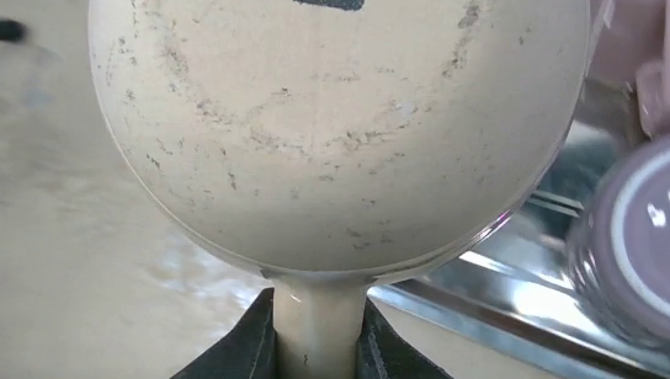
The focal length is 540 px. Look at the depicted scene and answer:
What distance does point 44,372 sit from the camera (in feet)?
1.285

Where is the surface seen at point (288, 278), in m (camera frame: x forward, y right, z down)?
(0.101, -0.009, 0.017)

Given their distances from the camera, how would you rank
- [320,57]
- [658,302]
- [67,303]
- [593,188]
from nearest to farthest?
[320,57]
[658,302]
[593,188]
[67,303]

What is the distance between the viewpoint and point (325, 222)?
0.086 metres

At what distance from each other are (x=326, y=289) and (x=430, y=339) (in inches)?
8.59

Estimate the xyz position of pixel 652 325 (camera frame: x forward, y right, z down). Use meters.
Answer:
(0.197, 0.118, 0.051)

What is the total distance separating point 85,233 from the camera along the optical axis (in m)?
0.409

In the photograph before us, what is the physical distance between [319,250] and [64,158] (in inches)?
16.12

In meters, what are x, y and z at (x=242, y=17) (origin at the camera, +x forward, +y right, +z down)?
(0.083, -0.014, -0.026)

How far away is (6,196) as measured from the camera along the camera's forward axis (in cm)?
44.8

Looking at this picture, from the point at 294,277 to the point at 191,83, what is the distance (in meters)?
0.039

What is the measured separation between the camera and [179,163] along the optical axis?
0.087 metres

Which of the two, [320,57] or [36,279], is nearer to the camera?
[320,57]

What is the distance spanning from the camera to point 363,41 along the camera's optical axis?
0.266 feet

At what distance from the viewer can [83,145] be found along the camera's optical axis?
0.430 m

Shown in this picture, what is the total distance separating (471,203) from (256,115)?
3.7 centimetres

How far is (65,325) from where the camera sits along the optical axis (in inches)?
15.55

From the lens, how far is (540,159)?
0.093m

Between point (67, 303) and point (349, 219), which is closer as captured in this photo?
point (349, 219)

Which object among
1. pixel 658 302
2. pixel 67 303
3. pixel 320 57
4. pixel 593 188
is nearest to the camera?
pixel 320 57

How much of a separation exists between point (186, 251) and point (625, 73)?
289 millimetres

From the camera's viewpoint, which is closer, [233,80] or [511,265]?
[233,80]

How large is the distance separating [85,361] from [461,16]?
0.393 m
